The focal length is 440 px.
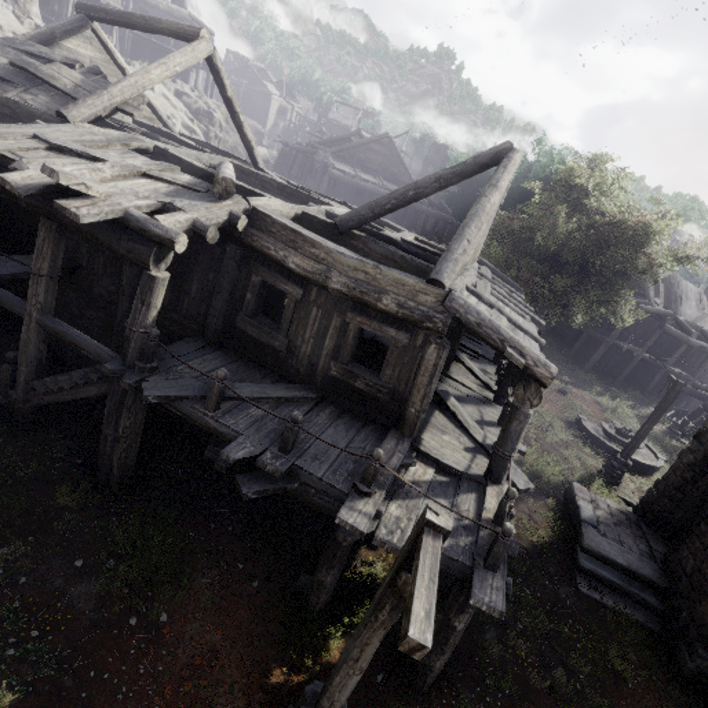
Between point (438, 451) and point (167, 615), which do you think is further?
point (438, 451)

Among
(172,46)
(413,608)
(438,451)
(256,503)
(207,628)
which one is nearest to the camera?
(413,608)

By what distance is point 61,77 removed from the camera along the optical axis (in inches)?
441

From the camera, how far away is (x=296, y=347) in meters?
9.47

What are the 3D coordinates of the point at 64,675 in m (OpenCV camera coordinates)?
(-4.03, 4.47, 5.98)

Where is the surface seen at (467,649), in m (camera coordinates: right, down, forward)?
(2.27, 5.89, 8.59)

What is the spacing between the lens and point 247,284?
9.59m

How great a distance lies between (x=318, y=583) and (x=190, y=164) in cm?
1075

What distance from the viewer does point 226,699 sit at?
639cm

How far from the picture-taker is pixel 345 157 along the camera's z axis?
117ft

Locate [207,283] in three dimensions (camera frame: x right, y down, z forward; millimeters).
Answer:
(-3232, -1559, 9771)

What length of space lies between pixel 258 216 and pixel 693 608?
13834 mm

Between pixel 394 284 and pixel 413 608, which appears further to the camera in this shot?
pixel 394 284

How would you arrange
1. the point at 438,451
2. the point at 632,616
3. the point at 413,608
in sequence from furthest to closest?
the point at 632,616, the point at 438,451, the point at 413,608

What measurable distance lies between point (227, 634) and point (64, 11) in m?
37.0

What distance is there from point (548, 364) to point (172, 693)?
807cm

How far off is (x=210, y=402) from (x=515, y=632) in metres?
8.13

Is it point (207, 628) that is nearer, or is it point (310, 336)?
point (207, 628)

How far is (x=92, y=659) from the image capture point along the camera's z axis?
248 inches

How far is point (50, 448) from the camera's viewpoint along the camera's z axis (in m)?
9.09

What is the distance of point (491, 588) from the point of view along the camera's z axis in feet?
20.7

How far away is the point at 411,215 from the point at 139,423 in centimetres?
3454

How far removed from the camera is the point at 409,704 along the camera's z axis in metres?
7.26
